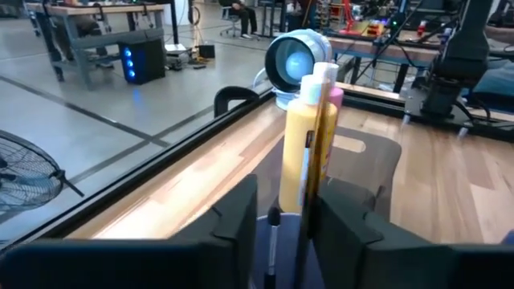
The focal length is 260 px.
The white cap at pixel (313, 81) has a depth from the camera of 0.24 meters.
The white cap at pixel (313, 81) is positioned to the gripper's right.
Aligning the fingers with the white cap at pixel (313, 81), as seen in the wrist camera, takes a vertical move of 0.03 meters up.
